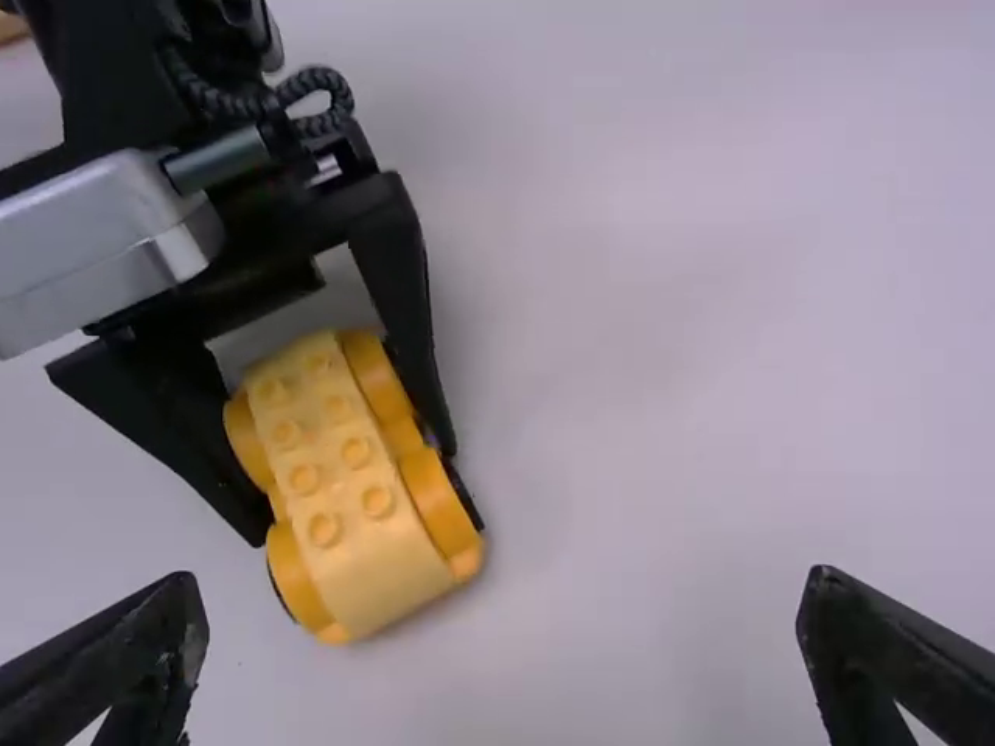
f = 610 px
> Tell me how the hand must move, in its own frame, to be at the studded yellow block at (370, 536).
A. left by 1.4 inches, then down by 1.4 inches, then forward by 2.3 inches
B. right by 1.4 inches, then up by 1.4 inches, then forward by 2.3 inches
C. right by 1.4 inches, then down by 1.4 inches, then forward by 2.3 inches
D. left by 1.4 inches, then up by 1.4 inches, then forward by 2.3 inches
A
